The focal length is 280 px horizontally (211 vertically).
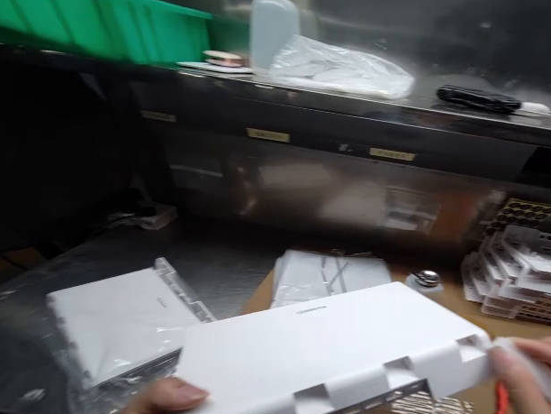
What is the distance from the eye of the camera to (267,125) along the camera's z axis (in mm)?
659

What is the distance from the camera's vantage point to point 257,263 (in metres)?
0.591

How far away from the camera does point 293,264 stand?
1.830ft

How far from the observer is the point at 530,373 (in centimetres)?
12.9

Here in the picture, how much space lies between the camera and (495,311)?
1.344 ft

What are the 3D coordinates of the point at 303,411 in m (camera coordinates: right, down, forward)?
(0.013, 0.166, 0.148)

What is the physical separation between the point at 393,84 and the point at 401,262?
42.1 cm

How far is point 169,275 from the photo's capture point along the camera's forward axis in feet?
1.760

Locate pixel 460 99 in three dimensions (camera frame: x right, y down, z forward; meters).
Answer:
(0.261, -0.203, 0.396)

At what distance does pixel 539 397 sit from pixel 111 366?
0.450 metres

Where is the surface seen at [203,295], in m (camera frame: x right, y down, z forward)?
(-0.126, 0.207, 0.519)

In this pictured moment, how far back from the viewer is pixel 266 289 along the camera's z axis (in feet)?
1.680

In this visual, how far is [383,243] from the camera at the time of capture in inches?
24.91

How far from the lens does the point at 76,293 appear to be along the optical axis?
0.517 metres
